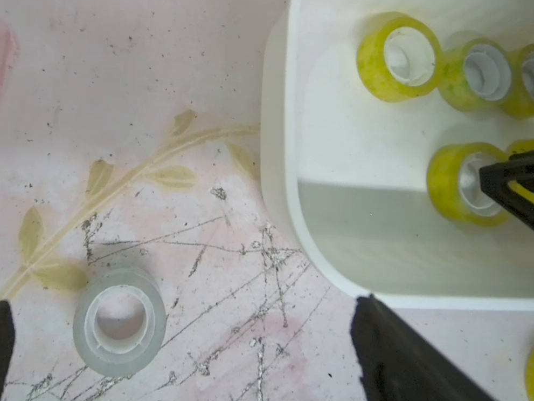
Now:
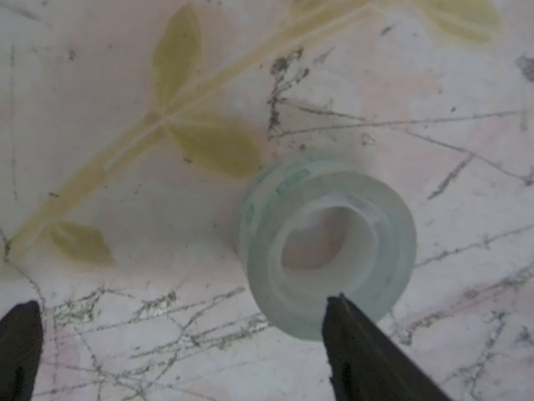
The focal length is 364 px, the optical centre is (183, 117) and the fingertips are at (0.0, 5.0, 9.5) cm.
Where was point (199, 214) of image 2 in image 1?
[57, 318]
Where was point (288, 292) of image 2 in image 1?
[104, 351]
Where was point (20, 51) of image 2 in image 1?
out of view
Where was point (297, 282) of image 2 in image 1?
[117, 346]
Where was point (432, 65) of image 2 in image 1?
[167, 204]
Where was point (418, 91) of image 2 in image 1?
[163, 219]
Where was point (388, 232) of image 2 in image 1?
[149, 303]
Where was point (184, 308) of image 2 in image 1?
[58, 384]
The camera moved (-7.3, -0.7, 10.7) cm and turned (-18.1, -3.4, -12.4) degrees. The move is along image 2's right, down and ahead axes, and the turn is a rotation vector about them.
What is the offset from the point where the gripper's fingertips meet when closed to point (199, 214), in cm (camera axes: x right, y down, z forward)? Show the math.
Match in image 1: (57, 318)
Lens distortion: small
With the camera's turn undone = (57, 318) rotated by (18.1, 3.4, 12.4) degrees = (68, 160)
Disparity in x = 68 − 199 = -131 px
Pixels from centre = 68 − 183 = -115 px
Depth = (focal length × move right − pixels from centre × move ahead) ÷ disparity = (364 × (-7.3) − (-115) × 10.7) ÷ (-131) = (-2657.2 − (-1230.5)) ÷ (-131) = -1426.7 ÷ (-131) = 10.9 cm
Right of the camera ≈ 0.5 cm
Down from the camera ≈ 2.7 cm
Offset = (right, down, depth) − fingertips = (0.5, 2.7, 10.9) − (0.0, 5.0, 9.5) = (0.5, -2.3, 1.4) cm
Between the fingers? no
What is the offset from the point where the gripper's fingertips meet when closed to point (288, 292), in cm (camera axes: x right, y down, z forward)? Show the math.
Match in image 1: (104, 351)
Lens distortion: small
With the camera's turn undone = (104, 351) rotated by (18.1, 3.4, 12.4) degrees = (104, 195)
Disparity in x = 104 − 288 = -184 px
Pixels from centre = 104 − 183 = -79 px
Depth = (focal length × move right − pixels from centre × move ahead) ÷ disparity = (364 × (-7.3) − (-79) × 10.7) ÷ (-184) = (-2657.2 − (-845.3)) ÷ (-184) = -1811.9 ÷ (-184) = 9.8 cm
Right of the camera ≈ 2.9 cm
Down from the camera ≈ 4.5 cm
Offset = (right, down, depth) − fingertips = (2.9, 4.5, 9.8) − (0.0, 5.0, 9.5) = (2.9, -0.5, 0.3) cm
Between the fingers? maybe
